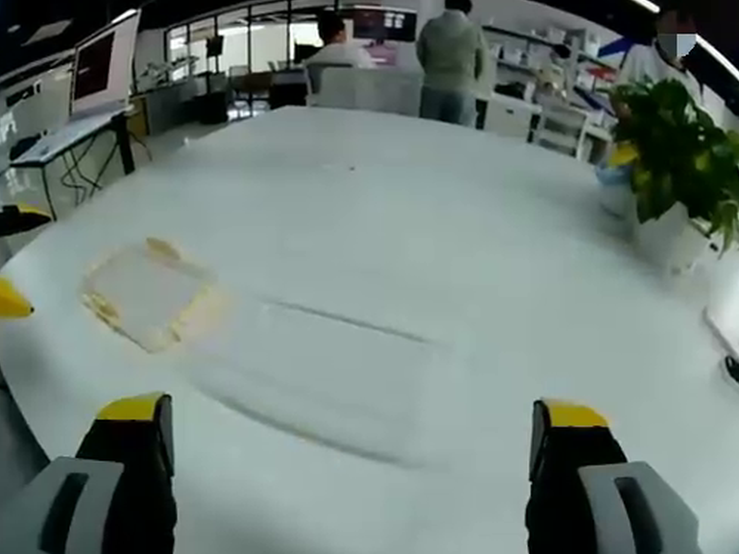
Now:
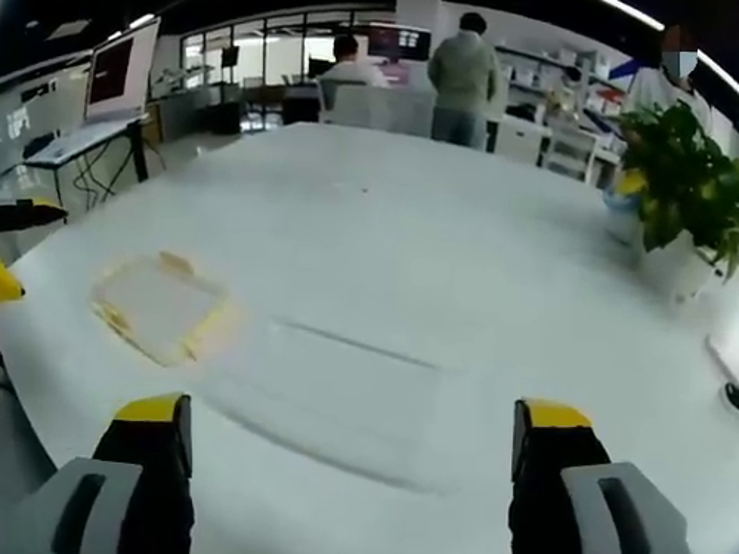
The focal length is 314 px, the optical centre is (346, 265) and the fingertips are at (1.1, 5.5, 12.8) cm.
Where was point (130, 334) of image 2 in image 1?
[118, 322]
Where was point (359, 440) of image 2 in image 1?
[355, 420]
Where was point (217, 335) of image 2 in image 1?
[203, 318]
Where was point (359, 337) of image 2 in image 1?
[350, 314]
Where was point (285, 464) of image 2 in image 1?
[279, 447]
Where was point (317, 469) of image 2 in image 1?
[313, 451]
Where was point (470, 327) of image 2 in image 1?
[463, 302]
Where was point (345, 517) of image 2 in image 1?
[343, 500]
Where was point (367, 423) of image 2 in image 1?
[361, 401]
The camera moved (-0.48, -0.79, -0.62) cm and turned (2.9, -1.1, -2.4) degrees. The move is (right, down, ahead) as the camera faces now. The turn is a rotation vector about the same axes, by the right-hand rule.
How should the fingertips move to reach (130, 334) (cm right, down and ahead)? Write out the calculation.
Same point in image 1: (118, 322)
Lens distortion: too large to triangulate
Estimated depth ≈ 25.0 cm
Right of the camera ≈ -21.3 cm
Down from the camera ≈ 6.9 cm
Offset = (right, down, depth) - fingertips = (-21.3, 6.9, 25.0) - (1.1, 5.5, 12.8) = (-22.4, 1.4, 12.2) cm
Would the fingertips close on that exact spot? no
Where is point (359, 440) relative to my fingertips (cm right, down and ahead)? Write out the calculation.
Same point in image 1: (355, 420)
Lens distortion: too large to triangulate
Estimated depth ≈ 19.4 cm
Right of the camera ≈ 0.9 cm
Down from the camera ≈ 12.3 cm
Offset = (right, down, depth) - fingertips = (0.9, 12.3, 19.4) - (1.1, 5.5, 12.8) = (-0.2, 6.8, 6.6) cm
Would the fingertips close on that exact spot? no
